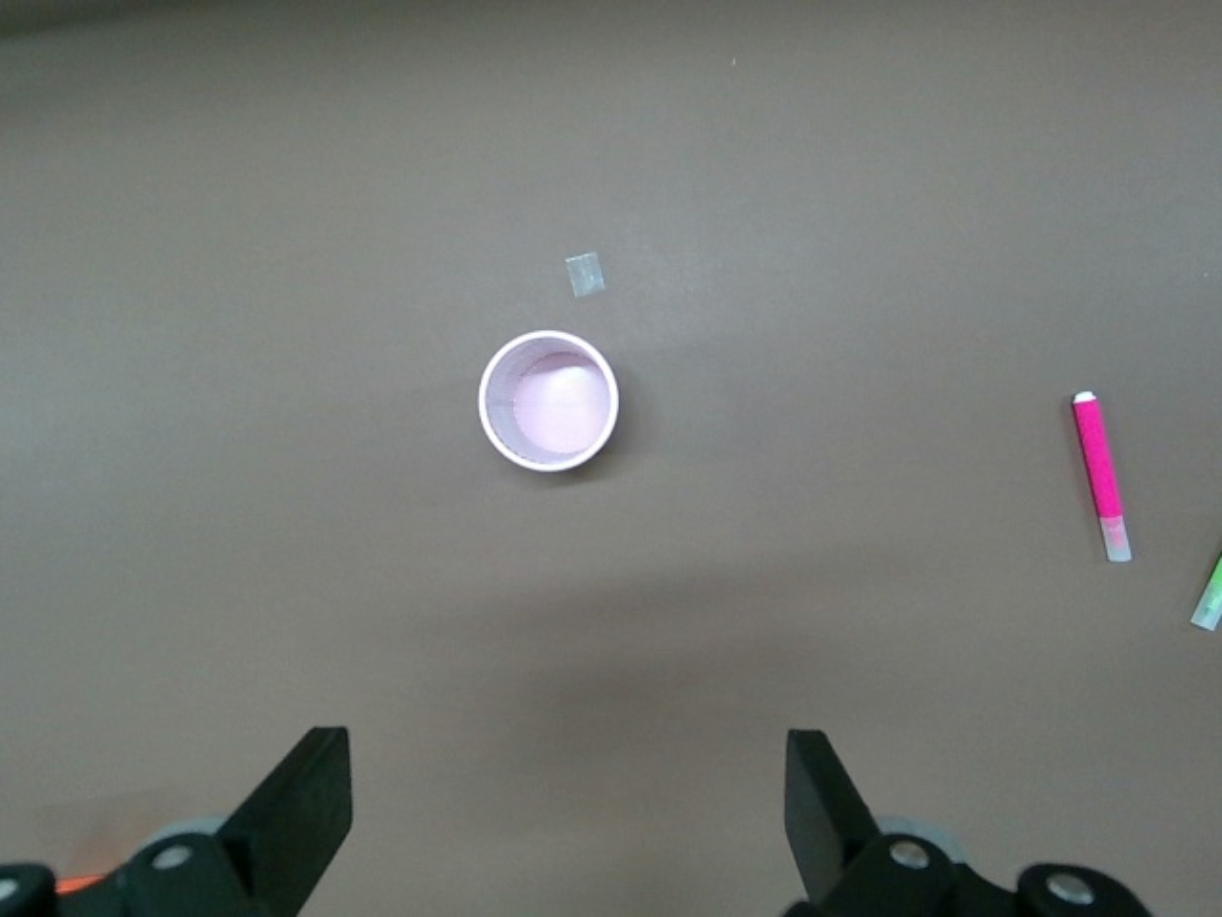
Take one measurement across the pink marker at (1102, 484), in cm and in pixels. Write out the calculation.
Actual size ≈ 13.4 cm
Opposite edges: (1082, 392), (1120, 562)
Size in pixels = sqrt((1120 - 1082)^2 + (562 - 392)^2) = 174 px
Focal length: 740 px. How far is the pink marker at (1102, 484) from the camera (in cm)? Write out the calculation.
Distance from the camera = focal length * actual size / size in pixels = 740 * 13.4 / 174 = 57.0 cm
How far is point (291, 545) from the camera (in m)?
0.58
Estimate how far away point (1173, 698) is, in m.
0.57
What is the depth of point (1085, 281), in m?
0.54
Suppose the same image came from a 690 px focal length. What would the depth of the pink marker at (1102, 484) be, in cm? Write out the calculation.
Distance from the camera = focal length * actual size / size in pixels = 690 * 13.4 / 174 = 53.1 cm
